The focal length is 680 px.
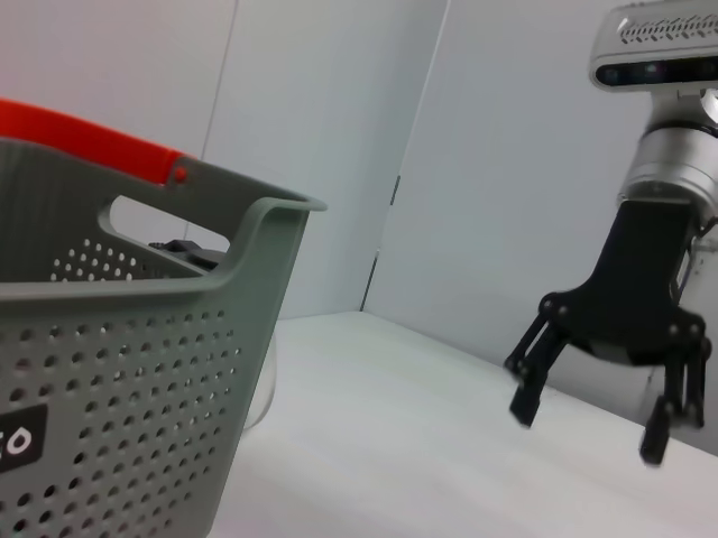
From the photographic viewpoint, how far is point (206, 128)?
63.5cm

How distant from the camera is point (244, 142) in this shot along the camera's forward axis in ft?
2.246

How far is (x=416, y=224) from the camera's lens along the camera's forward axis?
3.187ft

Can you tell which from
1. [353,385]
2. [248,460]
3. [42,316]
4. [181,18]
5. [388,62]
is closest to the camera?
[42,316]

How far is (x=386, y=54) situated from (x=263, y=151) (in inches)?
9.54

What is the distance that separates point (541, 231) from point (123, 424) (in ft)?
2.360

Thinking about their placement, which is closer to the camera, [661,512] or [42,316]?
[42,316]

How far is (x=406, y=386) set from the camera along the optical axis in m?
0.727

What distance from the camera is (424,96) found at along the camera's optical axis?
96.1 centimetres

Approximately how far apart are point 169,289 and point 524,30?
0.776 metres

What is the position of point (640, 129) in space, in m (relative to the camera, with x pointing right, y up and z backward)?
(0.349, 0.176, -0.836)

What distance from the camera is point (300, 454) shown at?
50.9 centimetres

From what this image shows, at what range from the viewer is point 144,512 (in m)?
0.296

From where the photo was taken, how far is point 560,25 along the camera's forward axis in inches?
34.38

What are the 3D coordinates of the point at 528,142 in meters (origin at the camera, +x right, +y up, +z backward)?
(0.231, 0.172, -0.897)

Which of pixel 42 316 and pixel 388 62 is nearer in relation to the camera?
pixel 42 316

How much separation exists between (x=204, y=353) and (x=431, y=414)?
16.10 inches

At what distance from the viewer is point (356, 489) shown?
0.479 m

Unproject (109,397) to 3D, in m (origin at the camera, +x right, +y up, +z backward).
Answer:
(-0.090, -0.046, -0.256)

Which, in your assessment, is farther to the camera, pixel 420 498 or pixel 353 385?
pixel 353 385

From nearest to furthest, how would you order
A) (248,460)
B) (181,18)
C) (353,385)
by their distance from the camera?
1. (248,460)
2. (181,18)
3. (353,385)

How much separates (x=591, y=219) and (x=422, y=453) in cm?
44.0

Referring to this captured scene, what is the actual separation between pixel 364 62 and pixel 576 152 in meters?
0.293
